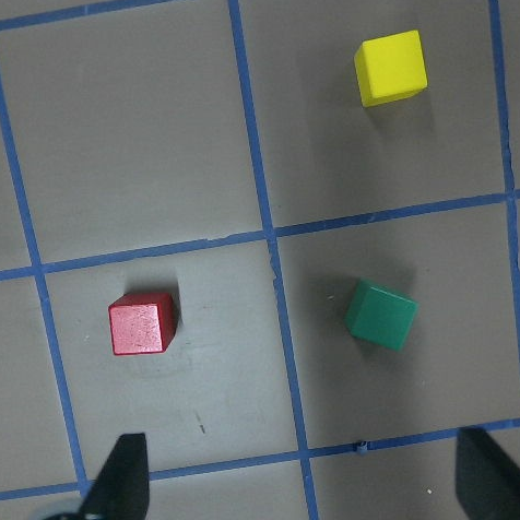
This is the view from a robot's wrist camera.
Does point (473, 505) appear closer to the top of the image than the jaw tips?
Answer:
No.
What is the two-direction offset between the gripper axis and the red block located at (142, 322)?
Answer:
12.0 cm to the left, 3.3 cm down.
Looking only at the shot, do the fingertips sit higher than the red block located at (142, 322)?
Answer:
No.
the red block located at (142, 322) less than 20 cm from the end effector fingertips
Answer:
No.
